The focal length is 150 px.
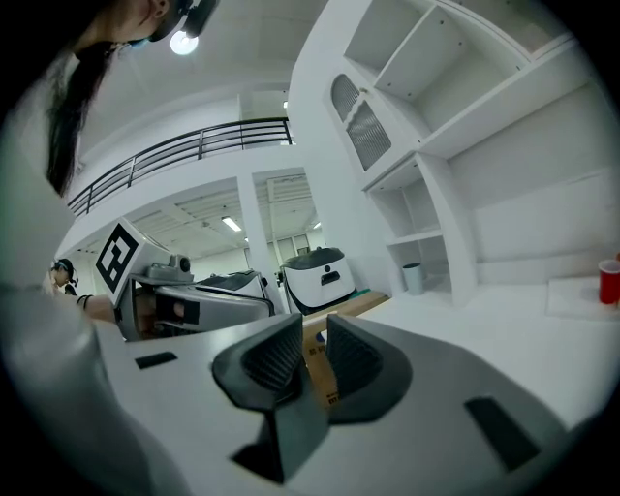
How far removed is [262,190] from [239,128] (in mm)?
1264

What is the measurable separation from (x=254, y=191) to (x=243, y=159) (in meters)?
0.56

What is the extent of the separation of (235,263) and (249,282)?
4.61m

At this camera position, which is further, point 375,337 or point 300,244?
point 300,244

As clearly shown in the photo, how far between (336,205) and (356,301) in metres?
0.91

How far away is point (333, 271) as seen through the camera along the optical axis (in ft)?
3.68

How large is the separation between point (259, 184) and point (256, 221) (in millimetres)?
1020

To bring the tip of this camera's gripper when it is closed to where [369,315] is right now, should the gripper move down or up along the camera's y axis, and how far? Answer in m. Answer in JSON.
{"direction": "down", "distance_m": 0.219}

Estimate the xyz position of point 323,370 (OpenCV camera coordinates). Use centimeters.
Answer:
(6.1, 75.7, 73.0)

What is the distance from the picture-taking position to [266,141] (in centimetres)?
217.5

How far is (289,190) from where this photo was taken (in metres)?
3.02

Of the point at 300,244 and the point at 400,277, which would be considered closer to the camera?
the point at 400,277

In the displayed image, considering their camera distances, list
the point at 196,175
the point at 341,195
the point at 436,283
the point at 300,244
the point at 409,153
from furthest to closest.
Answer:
the point at 300,244 > the point at 196,175 > the point at 341,195 > the point at 436,283 > the point at 409,153

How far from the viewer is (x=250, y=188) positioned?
183.1cm

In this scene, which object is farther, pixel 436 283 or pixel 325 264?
pixel 325 264

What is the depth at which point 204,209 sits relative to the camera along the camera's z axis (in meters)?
2.79

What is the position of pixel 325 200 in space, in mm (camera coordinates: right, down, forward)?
(140, -534, 1652)

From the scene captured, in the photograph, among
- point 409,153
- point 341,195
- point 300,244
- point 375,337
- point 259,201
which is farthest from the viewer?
point 300,244

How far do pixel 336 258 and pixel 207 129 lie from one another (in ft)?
10.38

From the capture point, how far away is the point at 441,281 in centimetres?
51.7

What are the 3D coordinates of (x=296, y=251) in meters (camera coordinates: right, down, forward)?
(-0.522, 0.177, 4.743)

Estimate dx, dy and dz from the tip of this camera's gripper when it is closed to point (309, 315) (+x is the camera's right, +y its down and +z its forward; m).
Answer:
(-0.015, 0.393, 0.782)

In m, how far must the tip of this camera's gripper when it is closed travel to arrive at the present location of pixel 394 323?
0.45

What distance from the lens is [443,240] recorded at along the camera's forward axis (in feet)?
1.71

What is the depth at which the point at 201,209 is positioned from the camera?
108.30 inches

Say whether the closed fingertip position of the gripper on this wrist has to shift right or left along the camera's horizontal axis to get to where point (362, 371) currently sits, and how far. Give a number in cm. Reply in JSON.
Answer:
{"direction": "right", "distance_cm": 3.6}

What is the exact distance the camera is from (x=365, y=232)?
105.5 centimetres
